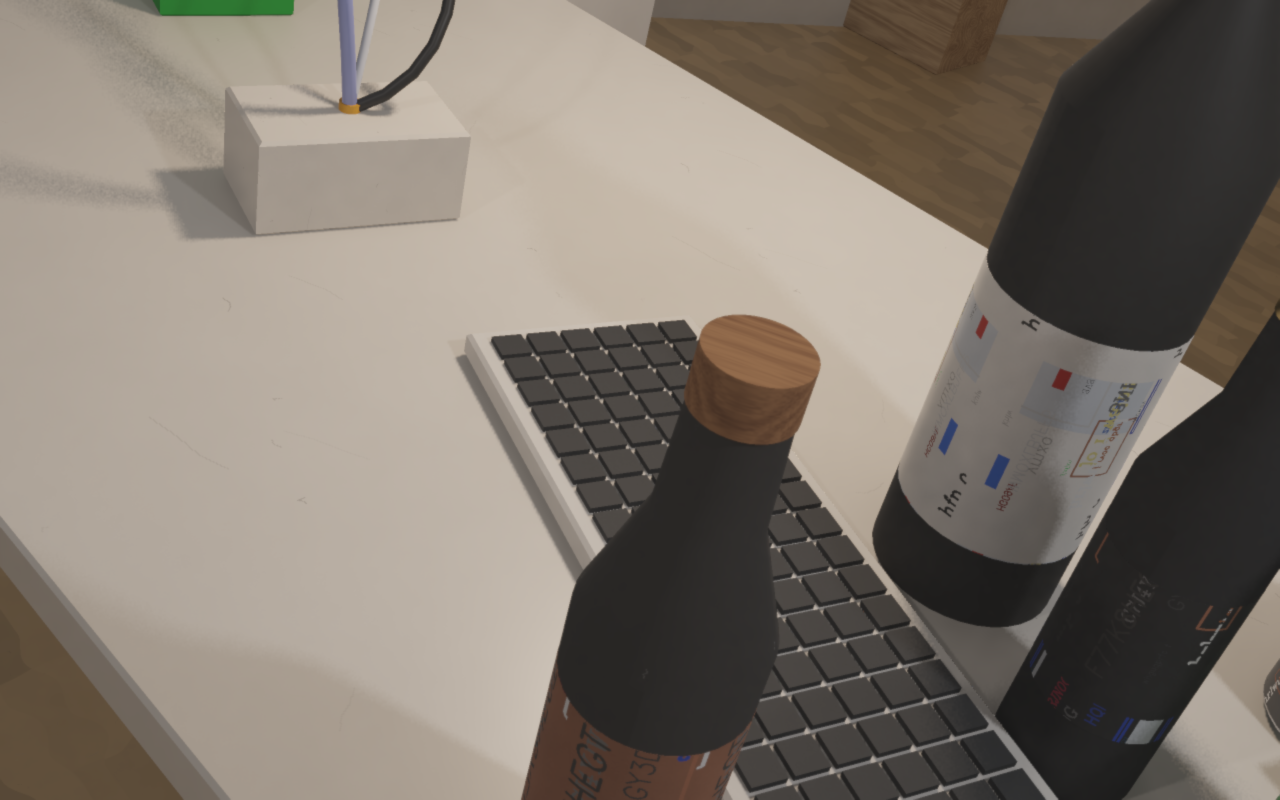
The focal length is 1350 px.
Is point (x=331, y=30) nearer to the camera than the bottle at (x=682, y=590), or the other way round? The bottle at (x=682, y=590).
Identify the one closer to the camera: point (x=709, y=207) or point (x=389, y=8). Point (x=709, y=207).
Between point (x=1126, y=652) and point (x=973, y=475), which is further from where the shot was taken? Point (x=973, y=475).
